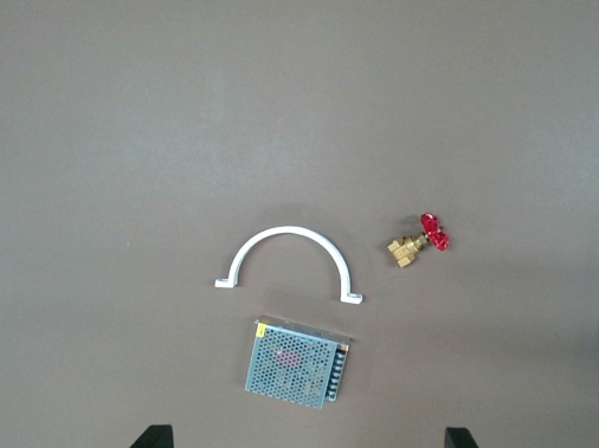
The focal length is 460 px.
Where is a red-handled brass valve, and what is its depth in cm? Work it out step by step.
Location: (403, 247)
Edge pixels: (393, 256), (442, 226)
Apparent size = √((442 - 393)² + (256 - 226)²) = 57 px
Real size ≈ 7.2 cm
Distance = focal length × real size / apparent size = 460 × 7.2 / 57 = 58.1 cm
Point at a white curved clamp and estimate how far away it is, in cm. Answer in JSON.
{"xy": [224, 283], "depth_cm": 61.7}
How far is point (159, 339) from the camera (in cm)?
66.5
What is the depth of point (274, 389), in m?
0.63
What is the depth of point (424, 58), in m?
0.57
